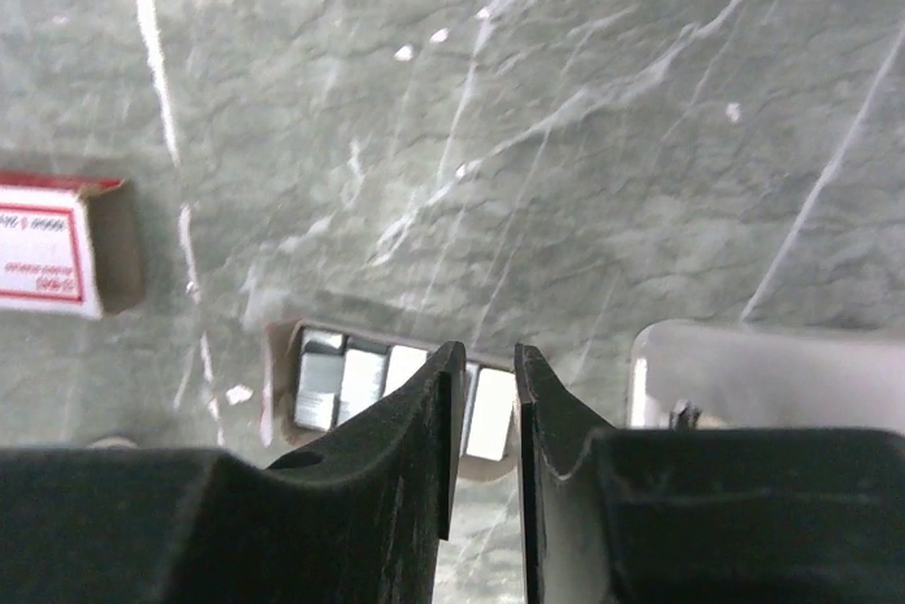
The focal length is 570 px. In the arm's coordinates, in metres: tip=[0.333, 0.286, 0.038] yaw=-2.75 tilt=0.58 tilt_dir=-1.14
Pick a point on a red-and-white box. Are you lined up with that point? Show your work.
Red-and-white box: at (43, 229)
Where the gripper would land: (495, 320)
Offset right in the image ~ -0.123 m
Offset up in the image ~ 0.031 m
Image right, in the arm's axes = (cos(yaw), sin(yaw)) = (cos(-2.75), sin(-2.75)) = (-0.924, -0.382)
Image up, in the arm's axes = (-sin(yaw), cos(yaw)) = (0.382, -0.924)
Move = offset right * image right + offset up * image up = -0.123 * (-0.924, -0.382) + 0.031 * (0.382, -0.924) = (0.125, 0.018) m
Target = tip + move = (0.333, 0.286) + (0.125, 0.018) = (0.458, 0.304) m
Length of the move = sqrt(0.125**2 + 0.018**2) = 0.126 m
Lined up (within 0.02 m)? 0.126 >= 0.02, so no
